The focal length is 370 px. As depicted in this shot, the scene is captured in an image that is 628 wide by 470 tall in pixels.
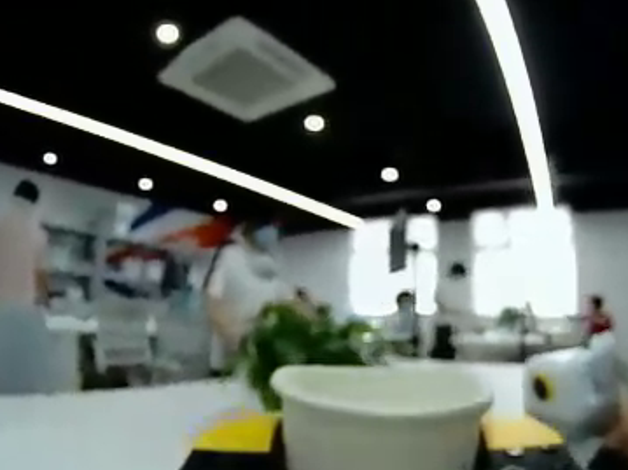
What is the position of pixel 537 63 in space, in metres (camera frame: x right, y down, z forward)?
(1.691, -1.394, 2.316)

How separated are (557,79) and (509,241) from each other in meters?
3.059

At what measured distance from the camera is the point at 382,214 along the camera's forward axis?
610.4 centimetres

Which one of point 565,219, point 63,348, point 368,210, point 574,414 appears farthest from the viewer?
point 368,210

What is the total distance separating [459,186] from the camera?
4.766 metres

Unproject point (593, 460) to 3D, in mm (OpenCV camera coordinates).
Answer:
(192, 159, 171)

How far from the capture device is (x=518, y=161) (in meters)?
4.124

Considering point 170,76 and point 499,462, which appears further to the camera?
point 170,76

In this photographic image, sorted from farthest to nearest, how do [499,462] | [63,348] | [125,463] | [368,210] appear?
[368,210] > [63,348] > [125,463] > [499,462]

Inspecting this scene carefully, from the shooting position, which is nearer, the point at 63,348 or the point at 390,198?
the point at 63,348

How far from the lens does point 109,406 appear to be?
826mm

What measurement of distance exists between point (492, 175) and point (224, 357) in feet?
13.875

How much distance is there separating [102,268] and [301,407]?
18.163 ft

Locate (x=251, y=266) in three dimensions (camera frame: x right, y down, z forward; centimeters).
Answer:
(-29.0, 14.1, 169.6)

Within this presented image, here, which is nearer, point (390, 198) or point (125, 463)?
point (125, 463)

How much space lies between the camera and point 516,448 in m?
0.077

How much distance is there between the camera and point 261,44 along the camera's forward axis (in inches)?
79.23

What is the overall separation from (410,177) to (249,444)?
530.7 centimetres

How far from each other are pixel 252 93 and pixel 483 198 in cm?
423.0

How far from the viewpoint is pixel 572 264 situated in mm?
4340

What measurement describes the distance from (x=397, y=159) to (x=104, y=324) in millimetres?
3741

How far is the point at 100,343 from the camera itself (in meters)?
2.461

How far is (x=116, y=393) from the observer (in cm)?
95.1
